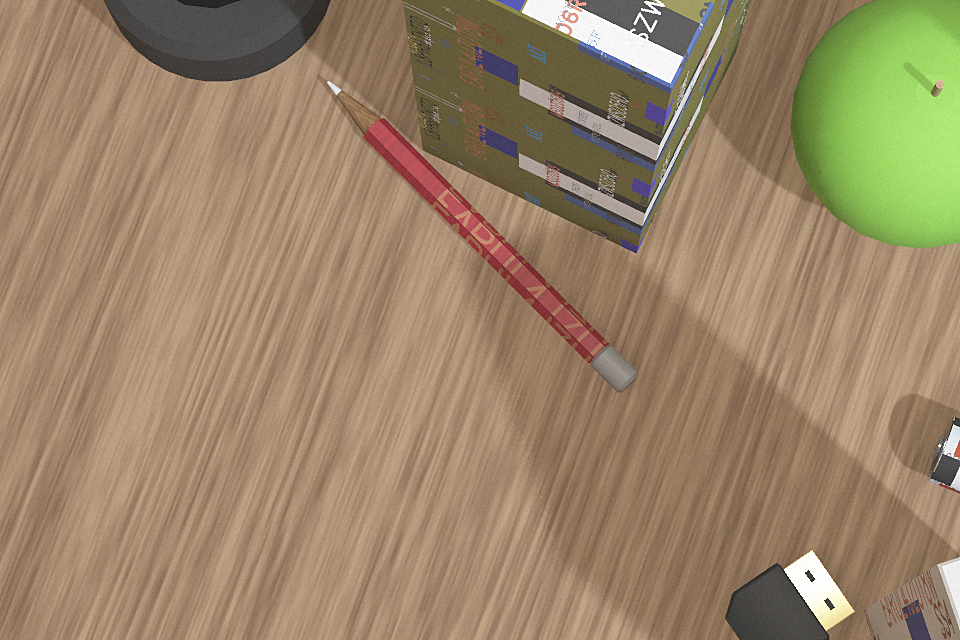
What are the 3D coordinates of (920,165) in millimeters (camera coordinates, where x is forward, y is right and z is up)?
(909, 126, 44)

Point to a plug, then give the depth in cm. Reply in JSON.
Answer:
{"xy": [788, 603], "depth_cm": 94.4}

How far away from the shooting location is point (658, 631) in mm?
954

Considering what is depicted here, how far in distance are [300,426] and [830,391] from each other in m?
0.16

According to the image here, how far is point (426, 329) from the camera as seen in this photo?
969 mm

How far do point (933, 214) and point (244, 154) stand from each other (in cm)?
21.4

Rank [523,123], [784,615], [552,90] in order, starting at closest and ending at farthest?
[552,90] < [523,123] < [784,615]

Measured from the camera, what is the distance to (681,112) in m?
0.84

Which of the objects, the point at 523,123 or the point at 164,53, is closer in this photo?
the point at 523,123

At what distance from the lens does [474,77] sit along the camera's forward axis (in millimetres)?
845

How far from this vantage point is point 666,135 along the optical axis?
82.6cm

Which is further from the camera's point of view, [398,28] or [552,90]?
[398,28]

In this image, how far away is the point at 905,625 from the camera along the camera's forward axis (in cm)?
87.4

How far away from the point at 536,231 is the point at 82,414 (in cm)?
15.0

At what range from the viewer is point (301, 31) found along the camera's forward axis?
37.96 inches

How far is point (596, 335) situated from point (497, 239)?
0.04m

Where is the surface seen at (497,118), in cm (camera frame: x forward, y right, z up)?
(88.0, 0.5, 5.6)

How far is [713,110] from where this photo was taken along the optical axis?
3.211 ft
